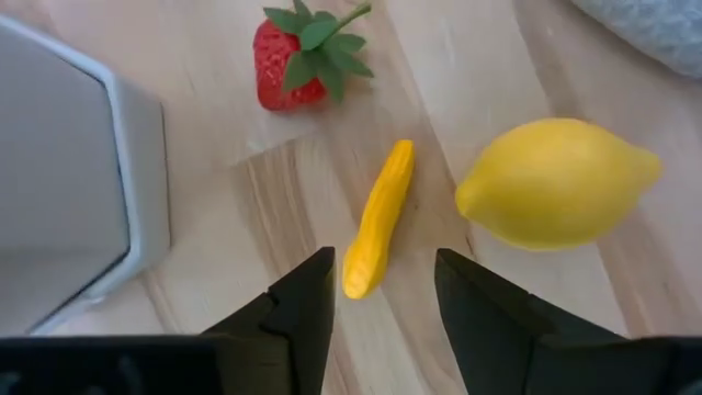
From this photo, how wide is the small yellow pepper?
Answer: About 1.4 cm
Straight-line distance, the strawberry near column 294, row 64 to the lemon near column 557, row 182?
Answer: About 8.9 cm
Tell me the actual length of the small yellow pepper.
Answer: About 6.4 cm
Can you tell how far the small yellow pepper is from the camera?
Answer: About 13.7 cm
